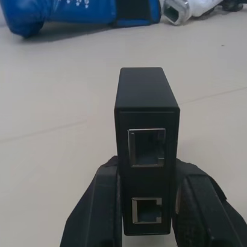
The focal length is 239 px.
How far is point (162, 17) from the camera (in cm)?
48.8
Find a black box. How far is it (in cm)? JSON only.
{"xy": [146, 120], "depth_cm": 7.4}
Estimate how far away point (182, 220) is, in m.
0.075
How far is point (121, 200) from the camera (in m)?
0.085
